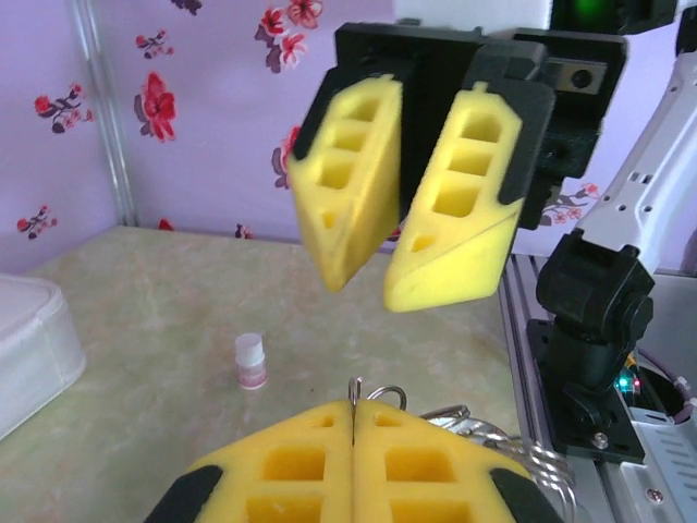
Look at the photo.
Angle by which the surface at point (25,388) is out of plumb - 2°
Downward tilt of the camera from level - 26°
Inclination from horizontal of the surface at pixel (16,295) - 3°
